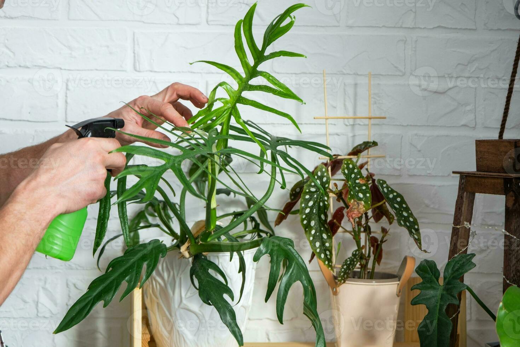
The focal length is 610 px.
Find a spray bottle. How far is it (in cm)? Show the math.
Position in the image: (76, 220)
Edge pixels: (55, 257), (102, 118)
Apparent size = √((102 - 55)² + (257 - 118)²) = 147 px
Actual size ≈ 19.7 cm
Depth = focal length · actual size / apparent size = 610 · 19.7 / 147 = 81.7 cm
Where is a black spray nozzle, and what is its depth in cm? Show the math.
Position in the image: (98, 127)
Edge pixels: (67, 126), (124, 125)
Apparent size = √((124 - 67)² + (126 - 125)²) = 57 px
Actual size ≈ 7.8 cm
Depth = focal length · actual size / apparent size = 610 · 7.8 / 57 = 83.5 cm
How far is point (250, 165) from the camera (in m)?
1.203
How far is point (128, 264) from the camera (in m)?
0.891
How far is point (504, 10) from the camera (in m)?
1.193
